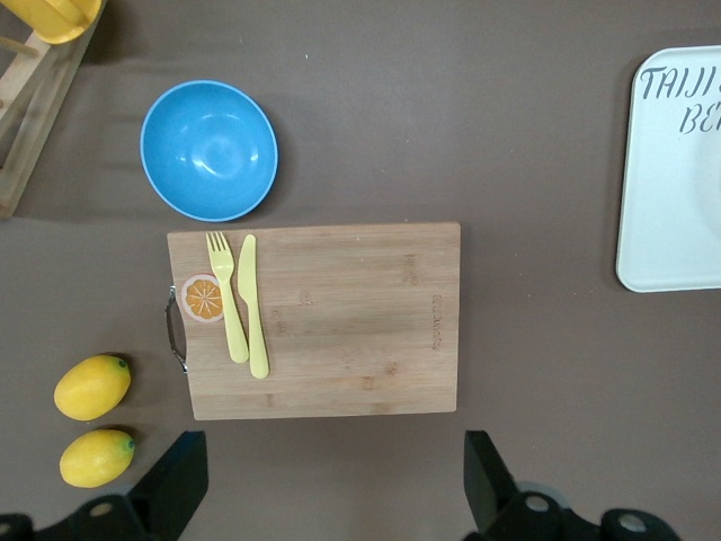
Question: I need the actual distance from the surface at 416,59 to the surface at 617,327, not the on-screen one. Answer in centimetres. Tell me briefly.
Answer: Roughly 39 cm.

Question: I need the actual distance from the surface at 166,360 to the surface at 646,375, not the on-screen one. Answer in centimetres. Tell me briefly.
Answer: Roughly 60 cm.

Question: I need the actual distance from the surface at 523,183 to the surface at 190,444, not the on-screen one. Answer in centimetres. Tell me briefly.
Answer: Roughly 45 cm.

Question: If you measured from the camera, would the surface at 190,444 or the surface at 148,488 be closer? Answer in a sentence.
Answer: The closer one is the surface at 148,488.

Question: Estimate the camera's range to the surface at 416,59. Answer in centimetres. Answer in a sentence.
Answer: I'd estimate 45 cm.

